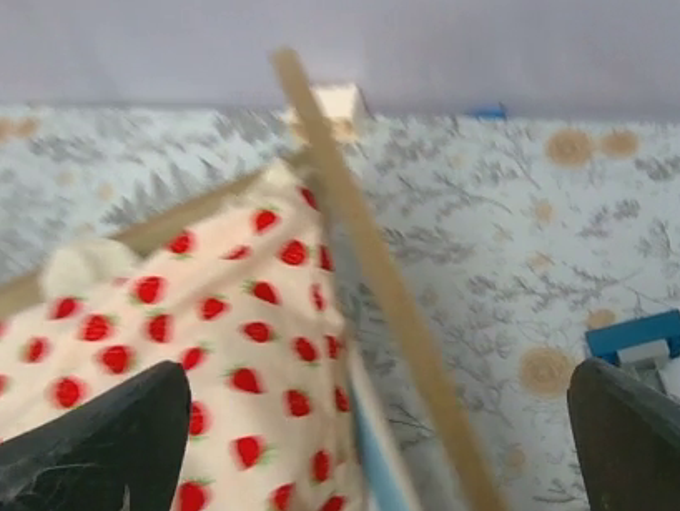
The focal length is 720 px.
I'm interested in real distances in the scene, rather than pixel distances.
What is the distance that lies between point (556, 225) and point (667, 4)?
0.576ft

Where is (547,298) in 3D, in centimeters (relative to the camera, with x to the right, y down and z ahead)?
(15.5, 3.2, 52.6)

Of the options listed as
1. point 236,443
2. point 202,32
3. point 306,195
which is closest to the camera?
point 236,443

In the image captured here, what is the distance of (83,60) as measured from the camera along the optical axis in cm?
73.0

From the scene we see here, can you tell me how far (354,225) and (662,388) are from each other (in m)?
0.29

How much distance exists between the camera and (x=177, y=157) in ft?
2.34

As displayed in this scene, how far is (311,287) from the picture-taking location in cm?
41.5

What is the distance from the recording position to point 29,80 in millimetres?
784

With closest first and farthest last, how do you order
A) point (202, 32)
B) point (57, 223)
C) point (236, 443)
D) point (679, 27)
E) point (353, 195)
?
point (353, 195) → point (236, 443) → point (679, 27) → point (202, 32) → point (57, 223)

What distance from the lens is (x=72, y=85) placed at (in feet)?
2.53

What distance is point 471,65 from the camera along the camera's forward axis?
600 mm

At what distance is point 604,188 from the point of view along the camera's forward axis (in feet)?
1.85

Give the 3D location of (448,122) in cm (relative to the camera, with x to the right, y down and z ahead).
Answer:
(9.7, -11.9, 64.5)

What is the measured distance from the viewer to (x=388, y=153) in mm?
642

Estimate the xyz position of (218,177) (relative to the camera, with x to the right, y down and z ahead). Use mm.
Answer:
(-112, -72, 682)

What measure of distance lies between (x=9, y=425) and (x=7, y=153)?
0.48m

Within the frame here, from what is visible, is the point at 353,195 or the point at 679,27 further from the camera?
the point at 679,27

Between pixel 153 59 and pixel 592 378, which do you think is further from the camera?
pixel 153 59

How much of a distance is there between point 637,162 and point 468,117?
152 mm

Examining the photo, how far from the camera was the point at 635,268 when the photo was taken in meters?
0.52

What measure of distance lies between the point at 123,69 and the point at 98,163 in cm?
9.7

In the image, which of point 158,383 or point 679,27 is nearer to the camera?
point 158,383

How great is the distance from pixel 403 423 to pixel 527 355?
0.10 meters
